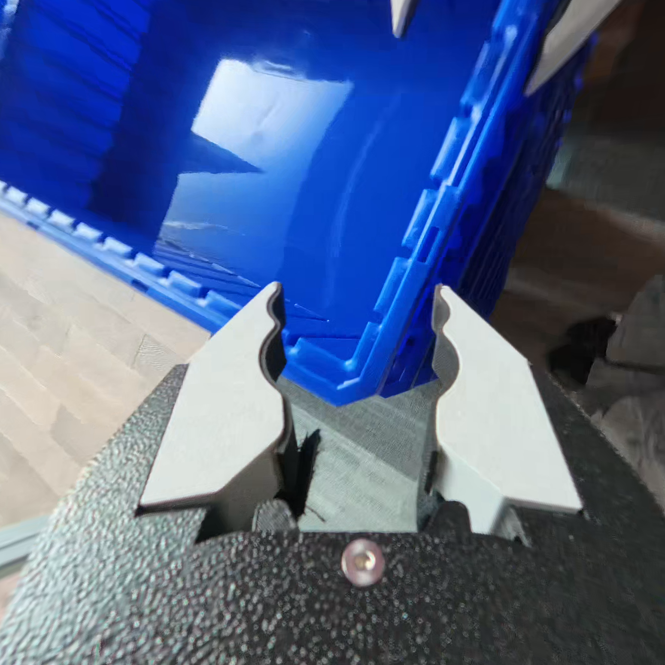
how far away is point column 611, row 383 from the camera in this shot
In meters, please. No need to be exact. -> 0.60
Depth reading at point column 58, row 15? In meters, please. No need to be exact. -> 0.32
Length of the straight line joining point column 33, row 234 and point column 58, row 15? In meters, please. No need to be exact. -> 2.06
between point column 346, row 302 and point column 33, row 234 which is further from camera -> point column 33, row 234
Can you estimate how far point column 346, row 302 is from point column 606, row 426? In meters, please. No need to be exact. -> 0.54
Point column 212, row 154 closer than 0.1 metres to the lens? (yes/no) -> no
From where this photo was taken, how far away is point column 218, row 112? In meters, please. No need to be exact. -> 0.33
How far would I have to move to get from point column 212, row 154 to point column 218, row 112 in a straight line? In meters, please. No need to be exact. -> 0.04
